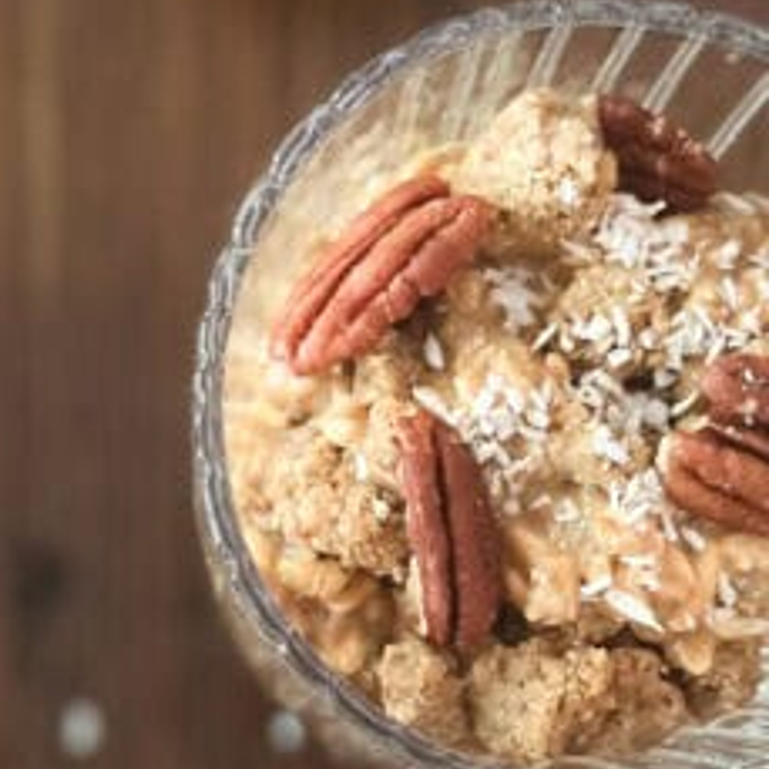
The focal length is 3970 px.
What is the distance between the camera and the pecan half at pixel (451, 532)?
about 45.8 cm
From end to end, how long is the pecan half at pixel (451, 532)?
about 2.8 cm
